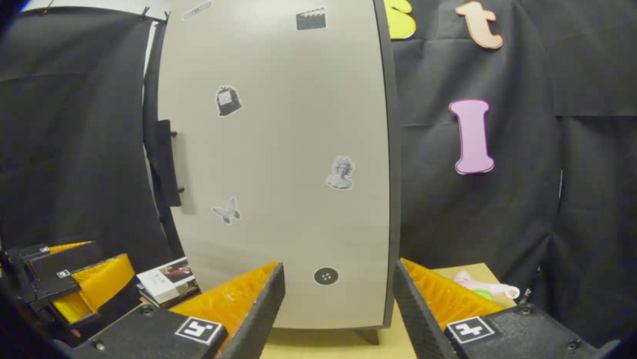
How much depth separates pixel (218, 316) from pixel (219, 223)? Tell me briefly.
Something like 24.6 centimetres.
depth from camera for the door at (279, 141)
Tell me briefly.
Estimated at 31.7 centimetres.
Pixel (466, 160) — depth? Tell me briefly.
Close to 77.4 centimetres.
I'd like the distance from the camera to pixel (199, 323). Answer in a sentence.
I'd say 7.8 centimetres.
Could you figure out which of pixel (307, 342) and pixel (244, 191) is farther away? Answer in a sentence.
Pixel (307, 342), it's more distant.
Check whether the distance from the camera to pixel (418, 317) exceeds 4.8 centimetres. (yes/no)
Yes.
